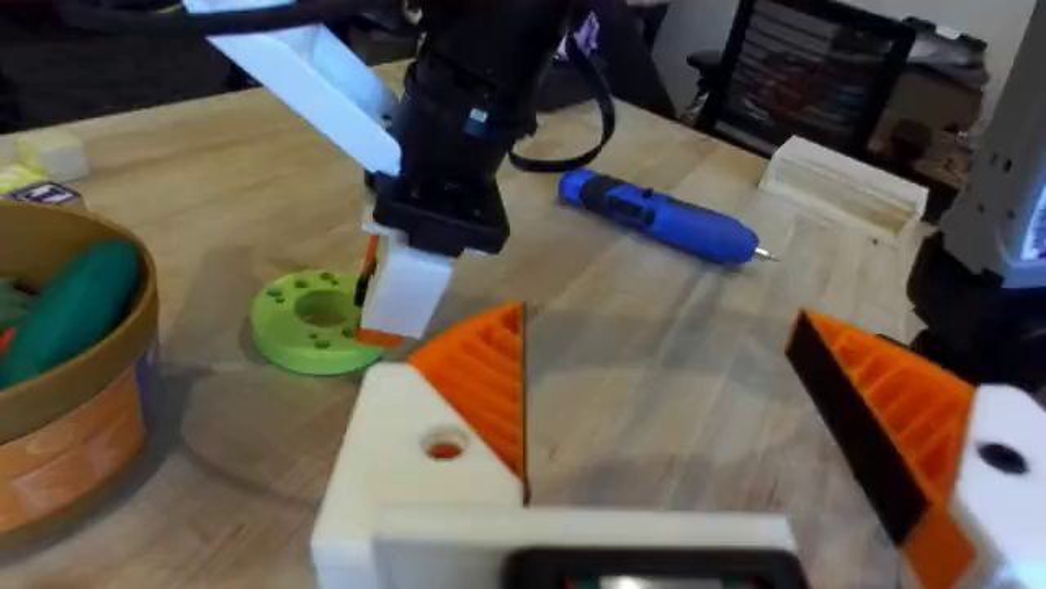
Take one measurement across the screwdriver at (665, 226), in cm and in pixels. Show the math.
Real span ≈ 4.4 cm
Opposite edges: (660, 241), (676, 200)
Span in the image = √((676 - 660)² + (241 - 200)²) = 44 px
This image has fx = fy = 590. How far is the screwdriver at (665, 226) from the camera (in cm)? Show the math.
Depth = focal length · real span / span in the image = 590 · 4.4 / 44 = 59.0 cm
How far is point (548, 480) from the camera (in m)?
0.353
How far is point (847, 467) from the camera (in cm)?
41.6
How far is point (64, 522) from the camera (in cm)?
26.5
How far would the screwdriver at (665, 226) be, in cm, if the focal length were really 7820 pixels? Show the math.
Depth = focal length · real span / span in the image = 7820 · 4.4 / 44 = 782.0 cm
